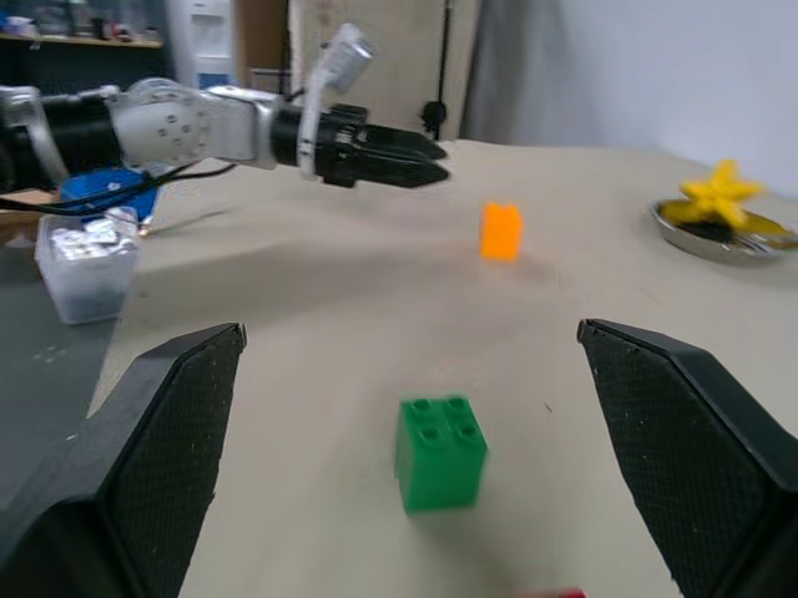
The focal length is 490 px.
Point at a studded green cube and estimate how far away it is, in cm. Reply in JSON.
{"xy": [442, 447], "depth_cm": 20.1}
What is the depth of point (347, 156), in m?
0.38
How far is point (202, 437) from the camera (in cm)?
7.9
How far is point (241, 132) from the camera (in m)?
0.38
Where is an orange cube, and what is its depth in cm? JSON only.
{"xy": [503, 223], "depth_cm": 41.9}
